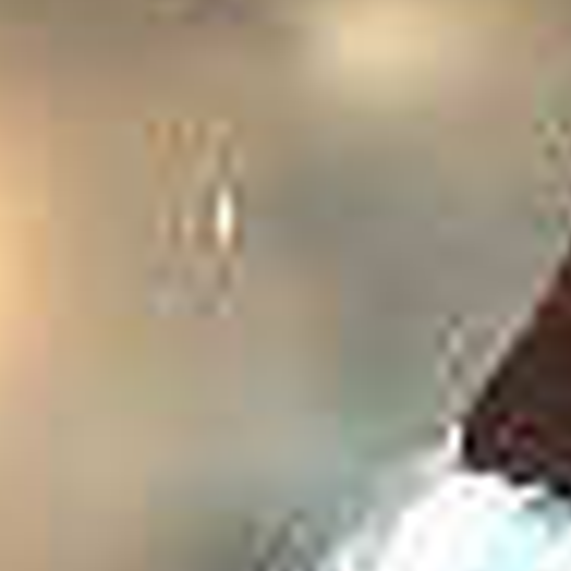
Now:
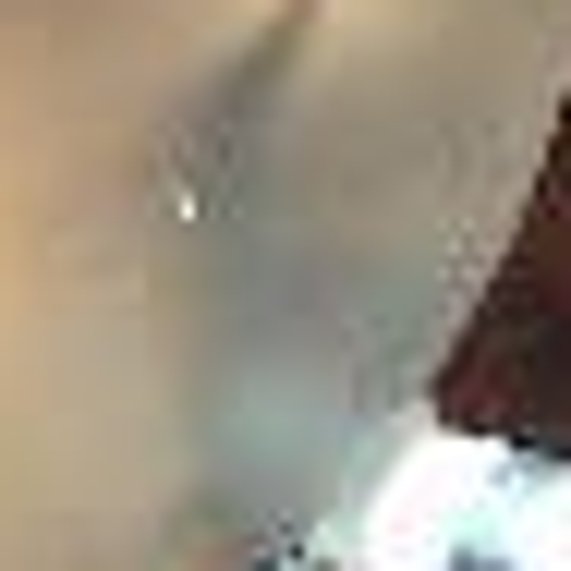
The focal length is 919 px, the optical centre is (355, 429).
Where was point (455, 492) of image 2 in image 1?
[475, 534]
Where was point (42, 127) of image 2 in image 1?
[101, 142]
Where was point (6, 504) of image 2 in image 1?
[33, 500]
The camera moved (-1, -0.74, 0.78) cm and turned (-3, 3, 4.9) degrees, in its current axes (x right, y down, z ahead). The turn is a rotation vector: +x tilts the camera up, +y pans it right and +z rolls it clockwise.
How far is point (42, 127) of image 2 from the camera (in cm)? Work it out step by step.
Same point in image 1: (101, 142)
Lens distortion: too large to triangulate
Depth ≈ 31.9 cm
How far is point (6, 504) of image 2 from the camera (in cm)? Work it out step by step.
Same point in image 1: (33, 500)
Lens distortion: too large to triangulate
Depth ≈ 34.0 cm
